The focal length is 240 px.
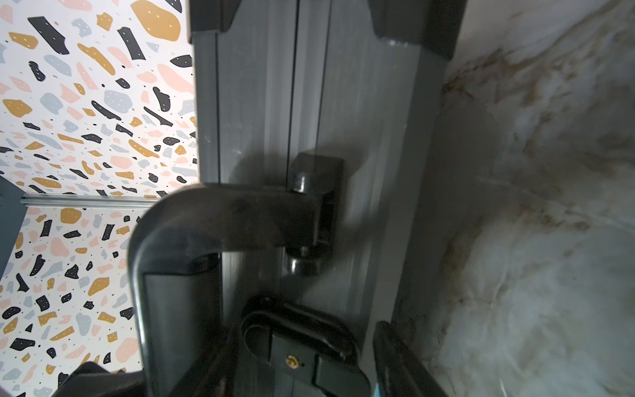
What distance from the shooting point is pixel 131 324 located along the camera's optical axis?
2.300ft

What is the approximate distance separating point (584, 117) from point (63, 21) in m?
0.62

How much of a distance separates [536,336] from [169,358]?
0.544ft

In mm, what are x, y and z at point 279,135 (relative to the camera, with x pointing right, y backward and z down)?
(-14, -84, -21)

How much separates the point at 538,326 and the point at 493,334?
0.096ft

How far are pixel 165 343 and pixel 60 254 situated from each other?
1024mm

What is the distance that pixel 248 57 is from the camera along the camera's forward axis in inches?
3.13

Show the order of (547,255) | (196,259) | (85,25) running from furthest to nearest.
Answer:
(85,25) → (547,255) → (196,259)

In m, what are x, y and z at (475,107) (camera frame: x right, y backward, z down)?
(0.105, -0.166, -0.057)

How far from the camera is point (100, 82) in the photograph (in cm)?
45.0

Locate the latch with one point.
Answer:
(303, 341)

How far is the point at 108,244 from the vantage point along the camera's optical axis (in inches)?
30.22

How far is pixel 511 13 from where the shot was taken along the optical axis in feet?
0.47

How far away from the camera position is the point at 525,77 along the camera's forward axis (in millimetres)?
134

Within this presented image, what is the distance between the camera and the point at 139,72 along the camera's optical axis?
1.437ft

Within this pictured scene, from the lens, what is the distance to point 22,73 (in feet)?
1.39

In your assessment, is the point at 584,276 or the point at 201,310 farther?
the point at 584,276

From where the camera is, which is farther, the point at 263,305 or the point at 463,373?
the point at 463,373
